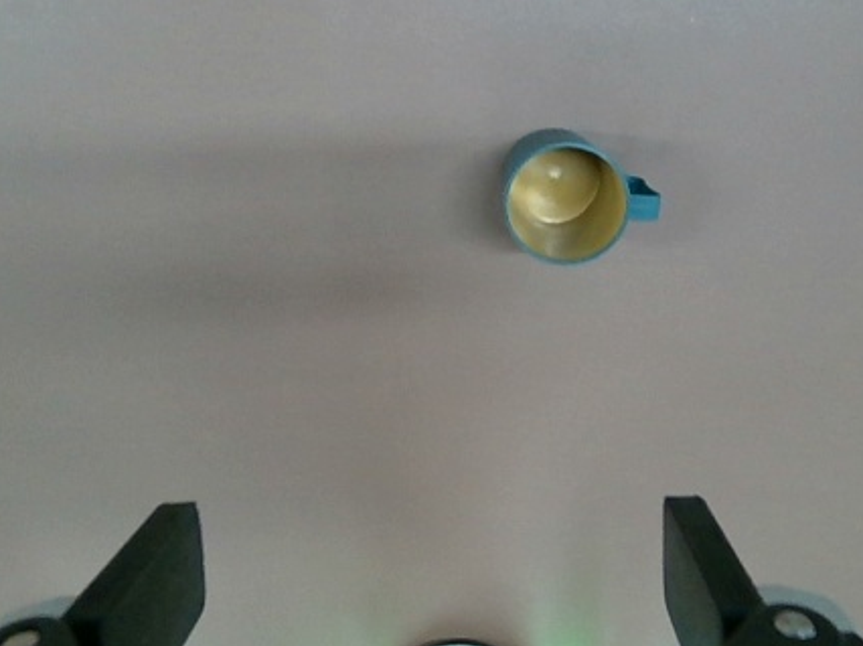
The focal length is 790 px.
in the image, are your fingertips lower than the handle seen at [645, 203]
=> yes
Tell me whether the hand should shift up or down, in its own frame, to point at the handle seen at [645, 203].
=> up
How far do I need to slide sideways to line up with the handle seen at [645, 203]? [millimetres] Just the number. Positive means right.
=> +123
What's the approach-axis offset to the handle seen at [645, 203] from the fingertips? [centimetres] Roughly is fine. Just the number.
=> 37
